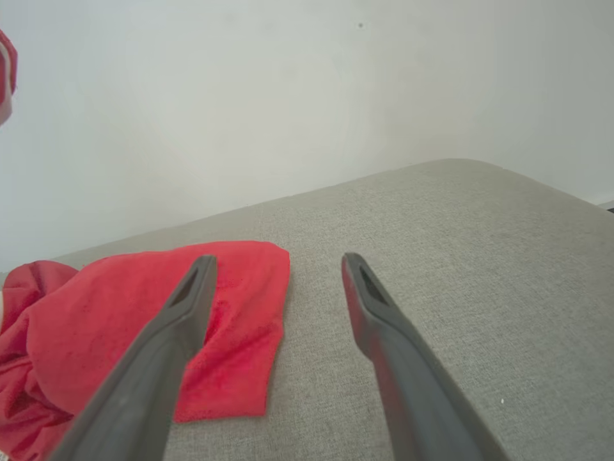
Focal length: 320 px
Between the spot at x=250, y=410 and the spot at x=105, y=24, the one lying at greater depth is the spot at x=105, y=24.
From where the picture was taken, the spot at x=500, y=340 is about 19 cm away.
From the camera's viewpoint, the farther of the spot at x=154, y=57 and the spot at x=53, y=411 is the spot at x=154, y=57.
